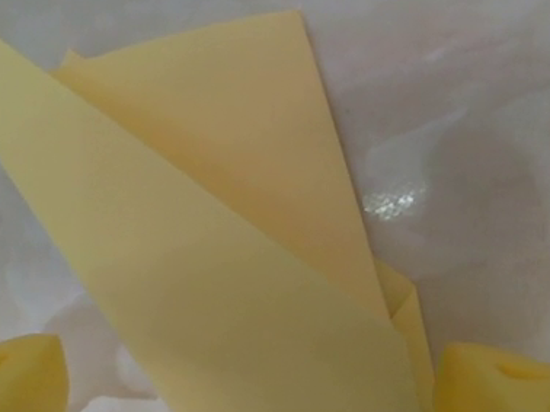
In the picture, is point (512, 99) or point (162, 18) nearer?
point (512, 99)

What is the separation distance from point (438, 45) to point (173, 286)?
0.072 meters

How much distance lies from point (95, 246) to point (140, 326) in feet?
0.066

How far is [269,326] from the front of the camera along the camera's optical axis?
115mm

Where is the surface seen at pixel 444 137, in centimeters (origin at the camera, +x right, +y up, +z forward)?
(3.3, 1.3, 11.3)

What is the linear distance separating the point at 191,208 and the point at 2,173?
0.205 ft

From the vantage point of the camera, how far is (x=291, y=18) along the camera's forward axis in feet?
0.389

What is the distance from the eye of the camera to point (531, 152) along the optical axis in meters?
0.108

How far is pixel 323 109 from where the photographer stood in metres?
0.117

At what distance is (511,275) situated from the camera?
0.112 meters

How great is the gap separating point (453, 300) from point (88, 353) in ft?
0.292

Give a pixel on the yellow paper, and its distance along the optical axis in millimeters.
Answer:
[229,240], 116 millimeters

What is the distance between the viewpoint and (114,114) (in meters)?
0.128

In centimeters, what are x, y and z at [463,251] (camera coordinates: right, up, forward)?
(3.7, -0.9, 11.4)

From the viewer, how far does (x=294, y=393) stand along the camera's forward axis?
0.115m

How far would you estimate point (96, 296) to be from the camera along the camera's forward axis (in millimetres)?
128

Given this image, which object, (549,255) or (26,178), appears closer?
(549,255)
